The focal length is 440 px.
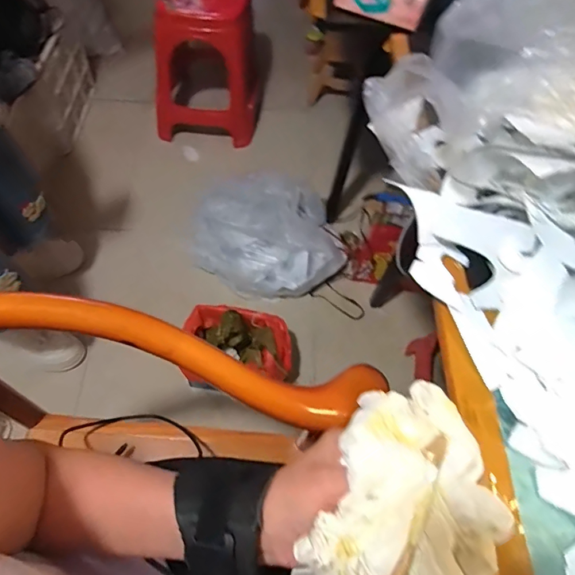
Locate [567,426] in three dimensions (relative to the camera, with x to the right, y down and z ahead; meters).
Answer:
(0.232, 0.116, 0.397)

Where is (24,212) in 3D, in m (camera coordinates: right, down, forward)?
(-0.541, -0.153, 0.864)

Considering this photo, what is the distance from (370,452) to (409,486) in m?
0.028

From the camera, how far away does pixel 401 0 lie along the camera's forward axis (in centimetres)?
65.0

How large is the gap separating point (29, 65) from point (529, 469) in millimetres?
1387

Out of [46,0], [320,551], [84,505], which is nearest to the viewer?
[320,551]

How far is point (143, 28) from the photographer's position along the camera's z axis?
1625mm

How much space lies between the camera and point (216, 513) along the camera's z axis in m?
0.308

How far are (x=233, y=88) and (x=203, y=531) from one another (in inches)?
52.14

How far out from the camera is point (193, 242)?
1252mm

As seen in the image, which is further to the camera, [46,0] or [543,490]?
[46,0]

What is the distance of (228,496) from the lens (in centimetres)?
31.6

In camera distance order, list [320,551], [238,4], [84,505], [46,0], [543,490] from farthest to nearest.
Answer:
[46,0]
[238,4]
[543,490]
[84,505]
[320,551]

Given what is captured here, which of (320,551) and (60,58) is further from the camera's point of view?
(60,58)

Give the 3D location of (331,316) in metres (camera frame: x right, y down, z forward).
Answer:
(0.120, 0.081, 1.279)

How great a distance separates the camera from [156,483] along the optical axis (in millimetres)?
338

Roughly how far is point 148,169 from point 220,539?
1.444 meters

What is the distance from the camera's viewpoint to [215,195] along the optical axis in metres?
1.216

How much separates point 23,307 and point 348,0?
626 mm

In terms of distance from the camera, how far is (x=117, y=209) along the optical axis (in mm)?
1459

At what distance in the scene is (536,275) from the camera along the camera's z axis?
42.9 centimetres

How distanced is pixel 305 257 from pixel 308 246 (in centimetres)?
3.7
